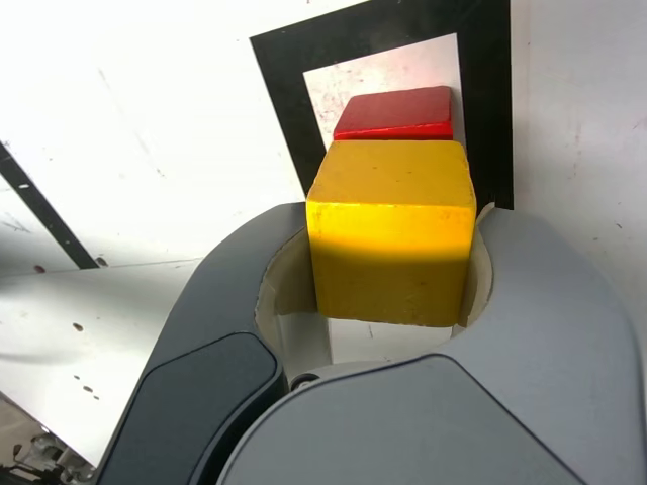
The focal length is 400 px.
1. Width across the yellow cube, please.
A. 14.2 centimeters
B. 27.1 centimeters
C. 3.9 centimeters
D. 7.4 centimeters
C
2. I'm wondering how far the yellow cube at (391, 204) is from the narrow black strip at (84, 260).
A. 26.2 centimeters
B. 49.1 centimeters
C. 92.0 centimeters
A
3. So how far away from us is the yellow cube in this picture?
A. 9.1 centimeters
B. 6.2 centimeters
A
